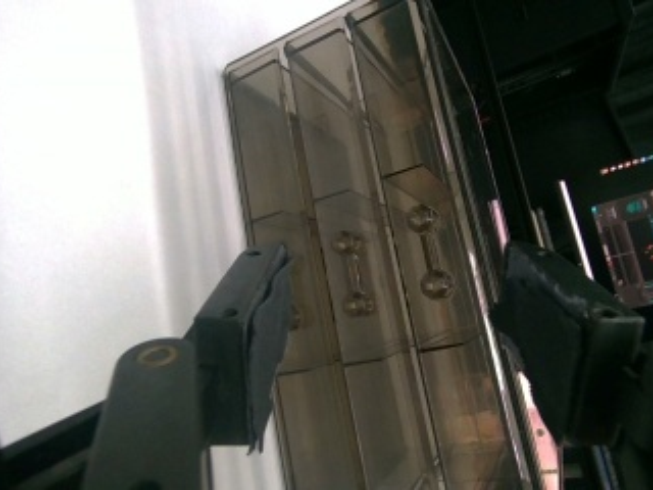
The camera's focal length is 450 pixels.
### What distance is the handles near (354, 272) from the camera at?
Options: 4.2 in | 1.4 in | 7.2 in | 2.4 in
7.2 in

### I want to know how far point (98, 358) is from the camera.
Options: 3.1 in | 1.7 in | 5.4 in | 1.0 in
5.4 in

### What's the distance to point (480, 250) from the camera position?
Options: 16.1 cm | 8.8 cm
16.1 cm

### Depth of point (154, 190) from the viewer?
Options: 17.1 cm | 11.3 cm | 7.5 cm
17.1 cm

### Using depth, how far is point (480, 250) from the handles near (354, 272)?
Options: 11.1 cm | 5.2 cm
5.2 cm

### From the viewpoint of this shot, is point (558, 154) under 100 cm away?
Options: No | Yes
No

